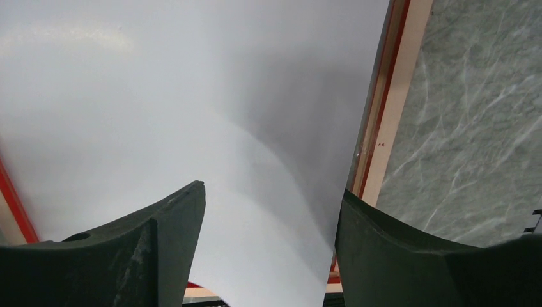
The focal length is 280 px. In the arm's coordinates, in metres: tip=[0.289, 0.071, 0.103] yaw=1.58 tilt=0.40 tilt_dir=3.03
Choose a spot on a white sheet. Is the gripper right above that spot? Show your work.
White sheet: at (164, 93)
Spot straight below the gripper: (263, 126)
Offset right in the image ≈ -0.076 m
Offset up in the image ≈ 0.029 m
Image right, in the arm's axes = (cos(yaw), sin(yaw)) = (cos(1.58), sin(1.58)) = (-0.009, 1.000)
Image up, in the arm's axes = (-sin(yaw), cos(yaw)) = (-1.000, -0.009)
Move = offset right × image right + offset up × image up = -0.076 × (-0.009, 1.000) + 0.029 × (-1.000, -0.009) = (-0.028, -0.076) m
Goal = tip + move = (0.289, 0.071) + (-0.028, -0.076) = (0.261, -0.005) m
Length of the move = √((-0.028)² + (-0.076)²) = 0.081 m
Lined up (within 0.02 m)? 0.081 ≥ 0.02, so no
